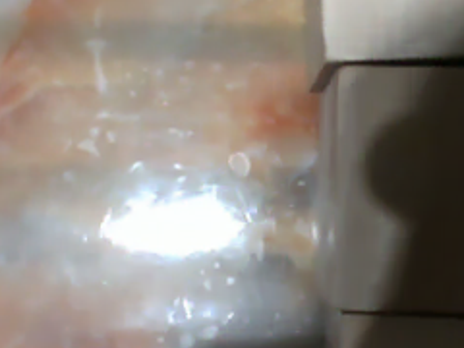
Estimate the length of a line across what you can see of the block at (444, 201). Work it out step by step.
Physical size ≈ 5.9 cm
Endpoints: (442, 311), (447, 68)
Size in the image = √((447 − 442)² + (311 − 68)²) = 243 px
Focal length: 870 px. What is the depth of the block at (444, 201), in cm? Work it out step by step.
Depth = focal length × physical size ÷ size in the image = 870 × 5.9 ÷ 243 = 21.1 cm
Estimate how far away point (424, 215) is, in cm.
21.3
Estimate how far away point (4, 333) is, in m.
0.27
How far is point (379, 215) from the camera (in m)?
0.21
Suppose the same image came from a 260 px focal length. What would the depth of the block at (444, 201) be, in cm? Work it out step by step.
Depth = focal length × physical size ÷ size in the image = 260 × 5.9 ÷ 243 = 6.3 cm
